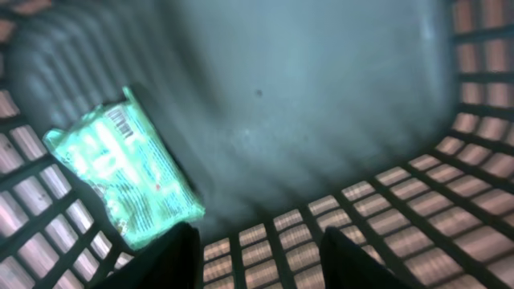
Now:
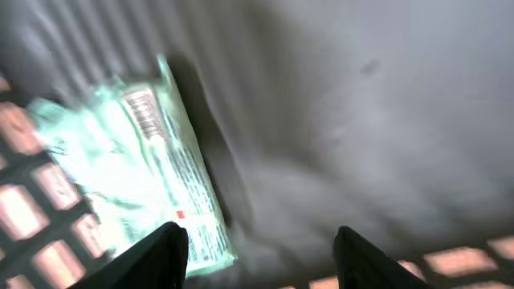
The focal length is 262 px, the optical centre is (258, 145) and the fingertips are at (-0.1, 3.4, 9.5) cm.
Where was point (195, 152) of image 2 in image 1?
[156, 143]
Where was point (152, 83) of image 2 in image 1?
[122, 103]
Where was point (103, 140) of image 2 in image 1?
[95, 146]
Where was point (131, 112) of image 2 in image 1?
[110, 123]
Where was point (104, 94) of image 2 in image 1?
[90, 115]
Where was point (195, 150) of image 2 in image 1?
[156, 141]
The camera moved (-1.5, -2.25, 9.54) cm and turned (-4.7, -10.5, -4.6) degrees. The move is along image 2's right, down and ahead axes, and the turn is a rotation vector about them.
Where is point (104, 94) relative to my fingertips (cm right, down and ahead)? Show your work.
In image 1: (90, 115)
Lens distortion: small
With the camera's turn undone = (90, 115) rotated by (4.7, 10.5, 4.6) degrees = (153, 86)
Parallax in x = 153 - 104 = 49 px
Pixels from centre = 153 - 258 = -105 px
Depth = (focal length * move right - pixels from centre * move ahead) / parallax = (262 * (-1.5) - (-105) * 9.54) / 49 = (-393 - (-1001.7)) / 49 = 608.7 / 49 = 12.4 cm
Right of the camera = (x - centre x) * depth / focal length = (104 - 258) * 12.4 / 262 = -7.3 cm
Down from the camera = (y - centre y) * depth / focal length = (94 - 145) * 12.4 / 262 = -2.4 cm
Offset = (right, down, depth) - fingertips = (-7.3, -2.4, 12.4) - (-0.1, 3.4, 9.5) = (-7.2, -5.8, 2.9) cm
Would the fingertips close on that exact spot? no
